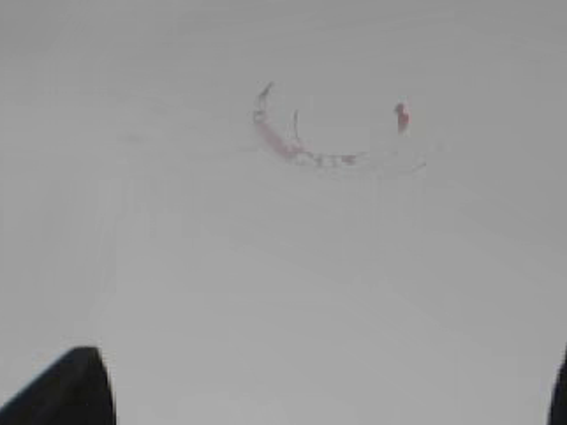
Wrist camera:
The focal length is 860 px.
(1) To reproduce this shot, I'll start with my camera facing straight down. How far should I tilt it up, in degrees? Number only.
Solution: 39
